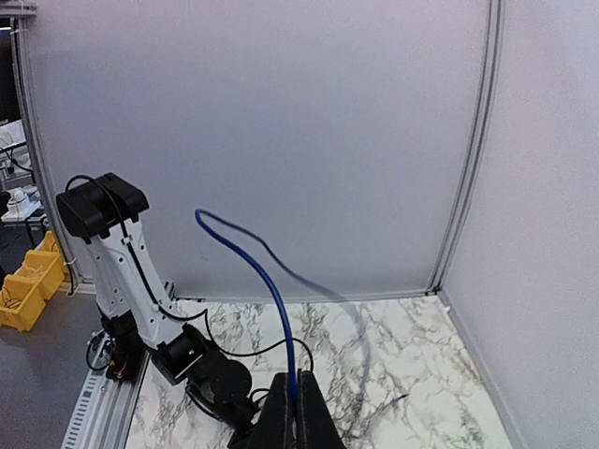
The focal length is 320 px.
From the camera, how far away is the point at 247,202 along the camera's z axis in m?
0.71

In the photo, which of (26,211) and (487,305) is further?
(26,211)

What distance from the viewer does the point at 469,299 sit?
692 millimetres

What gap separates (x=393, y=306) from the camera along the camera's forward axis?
2.509 ft

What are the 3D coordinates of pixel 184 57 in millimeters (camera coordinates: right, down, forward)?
(-205, -317, 544)

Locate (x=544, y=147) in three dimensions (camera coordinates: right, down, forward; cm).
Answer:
(45.5, -13.5, 44.8)

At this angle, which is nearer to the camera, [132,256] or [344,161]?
[132,256]

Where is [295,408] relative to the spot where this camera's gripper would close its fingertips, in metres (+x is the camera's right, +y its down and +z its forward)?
(0.000, -0.002, -0.017)

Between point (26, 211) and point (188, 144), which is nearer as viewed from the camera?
point (188, 144)

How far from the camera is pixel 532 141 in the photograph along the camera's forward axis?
1.570 feet

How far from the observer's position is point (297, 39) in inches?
21.36

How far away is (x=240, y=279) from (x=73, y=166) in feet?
1.65

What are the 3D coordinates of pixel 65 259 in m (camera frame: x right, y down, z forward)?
(-0.619, 0.102, 0.735)

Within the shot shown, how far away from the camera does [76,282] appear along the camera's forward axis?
30.04 inches

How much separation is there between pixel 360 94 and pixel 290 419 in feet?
2.06

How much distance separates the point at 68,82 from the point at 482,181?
95.1 cm

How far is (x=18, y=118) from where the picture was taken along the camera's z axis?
2.054 feet

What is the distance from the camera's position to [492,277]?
60.7cm

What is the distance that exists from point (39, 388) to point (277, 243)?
0.65 m

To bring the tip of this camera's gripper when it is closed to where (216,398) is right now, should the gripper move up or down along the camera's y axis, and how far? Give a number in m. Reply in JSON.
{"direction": "down", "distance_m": 0.172}

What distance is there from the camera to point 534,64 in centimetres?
43.6

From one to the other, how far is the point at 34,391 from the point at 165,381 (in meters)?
0.31

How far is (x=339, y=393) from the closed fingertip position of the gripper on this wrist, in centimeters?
54.2

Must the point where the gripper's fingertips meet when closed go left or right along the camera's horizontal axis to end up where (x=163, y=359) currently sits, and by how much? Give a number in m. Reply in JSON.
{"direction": "left", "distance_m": 0.179}

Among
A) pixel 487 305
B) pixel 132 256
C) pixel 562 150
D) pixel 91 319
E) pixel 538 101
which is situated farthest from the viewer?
pixel 91 319

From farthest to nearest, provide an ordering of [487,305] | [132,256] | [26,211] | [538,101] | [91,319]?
[26,211], [91,319], [487,305], [538,101], [132,256]

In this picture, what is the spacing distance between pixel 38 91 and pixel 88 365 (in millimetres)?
617
